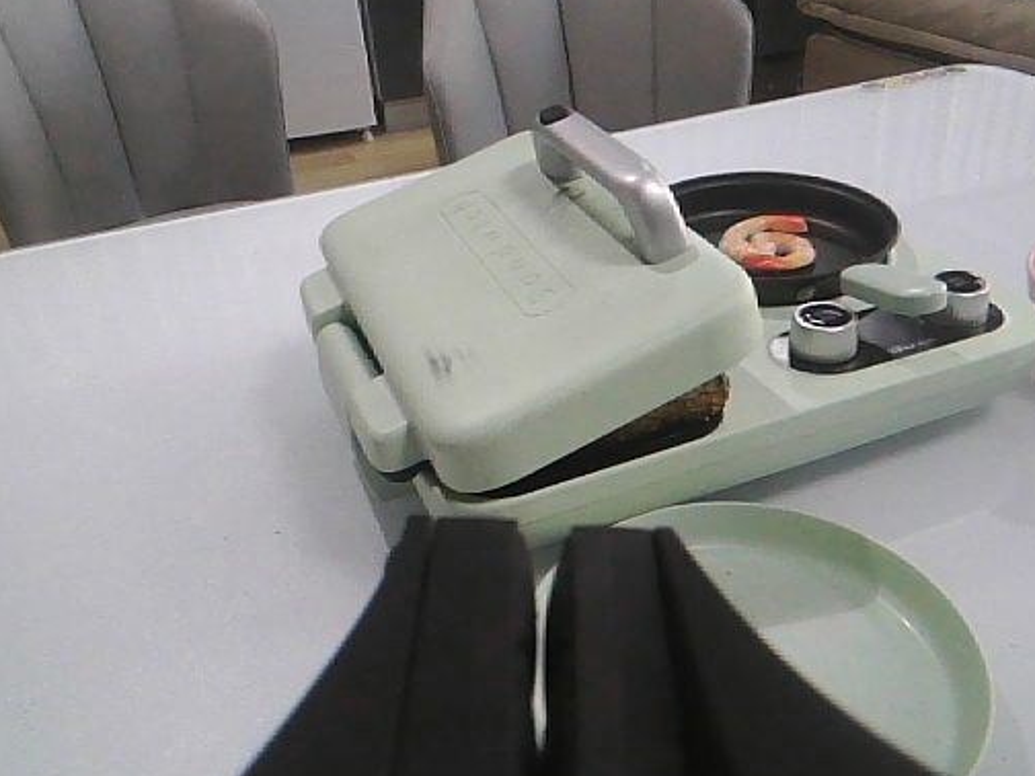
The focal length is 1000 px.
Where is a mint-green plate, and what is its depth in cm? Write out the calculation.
Pixel: (836, 602)
Edge pixels: (716, 503), (989, 730)
Apparent size = √((989 - 716)² + (730 - 503)²) = 355 px
True size ≈ 15.1 cm
Depth = focal length · true size / apparent size = 1000 · 15.1 / 355 = 42.5 cm
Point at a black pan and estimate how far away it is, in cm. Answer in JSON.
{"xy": [851, 226], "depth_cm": 65.1}
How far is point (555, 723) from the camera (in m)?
0.088
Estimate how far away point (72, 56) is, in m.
1.593
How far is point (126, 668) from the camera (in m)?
0.448
